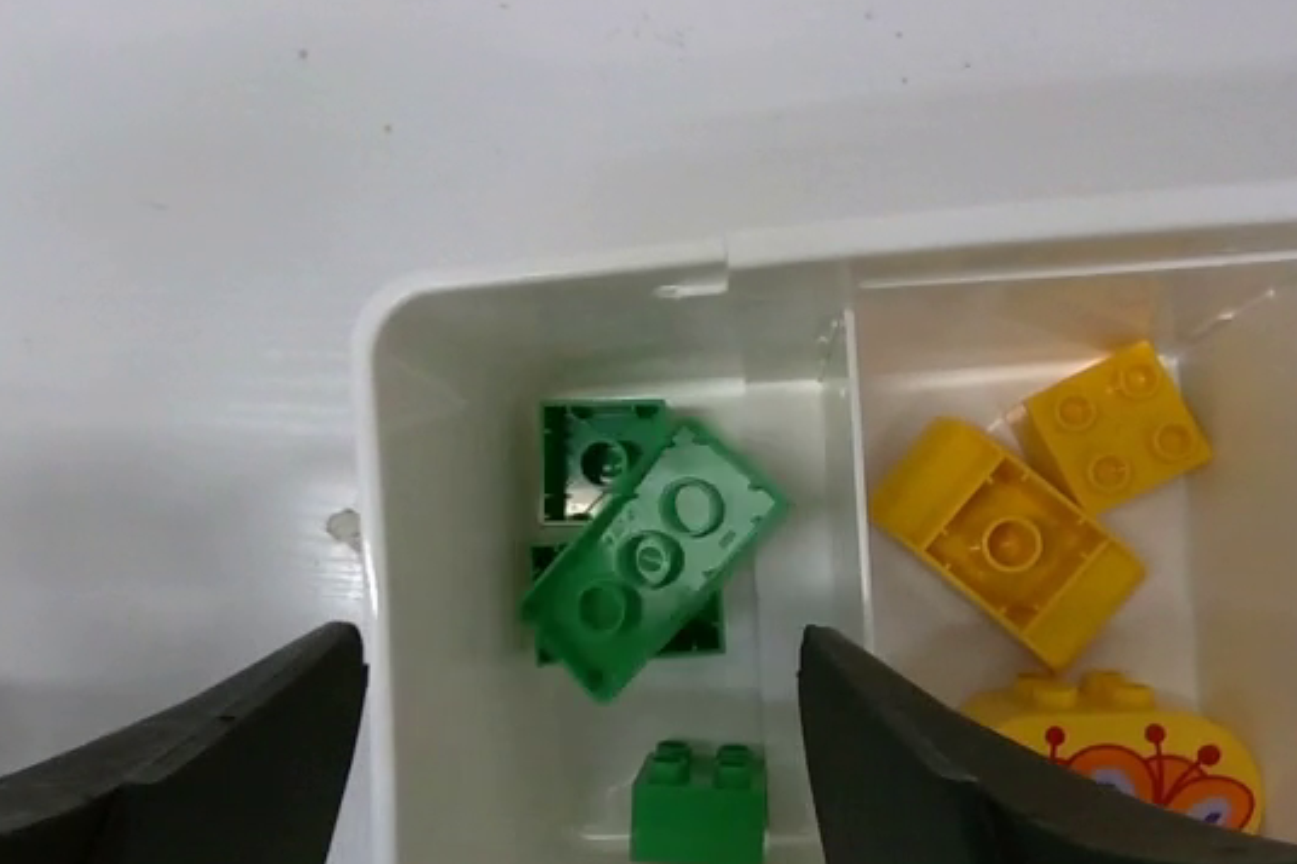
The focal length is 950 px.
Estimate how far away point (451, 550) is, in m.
0.203
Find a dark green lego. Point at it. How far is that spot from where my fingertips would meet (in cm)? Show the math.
Where the fingertips would meet: pixel (576, 647), depth ≈ 14.9 cm
Dark green lego: pixel (698, 804), depth ≈ 22.4 cm
Forward = object depth - fingertip depth = 22.4 - 14.9 = 7.5 cm
Right of the fingertips ≈ 2.6 cm
Down from the fingertips ≈ 4.7 cm
Total distance = √(forward² + right² + down²) = √(7.5² + 2.6² + 4.7²) = 9.2 cm
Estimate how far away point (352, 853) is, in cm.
26.9
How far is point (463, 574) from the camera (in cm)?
20.9
